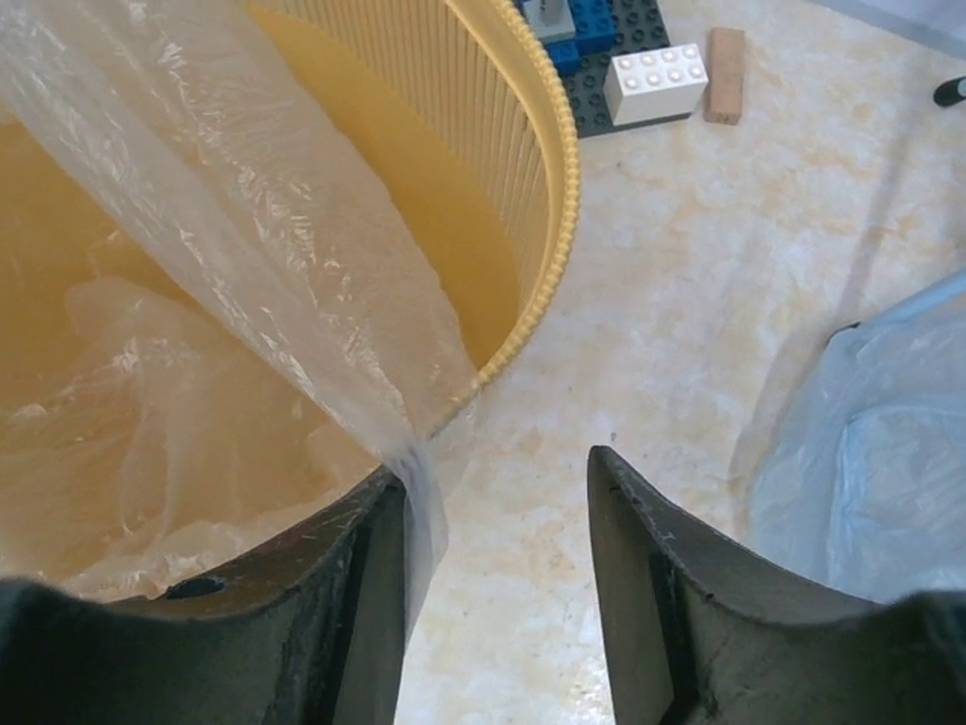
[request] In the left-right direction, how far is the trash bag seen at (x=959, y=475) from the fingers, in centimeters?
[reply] right 25.0 centimeters
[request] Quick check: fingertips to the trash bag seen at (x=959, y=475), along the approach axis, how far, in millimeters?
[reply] 107 millimeters
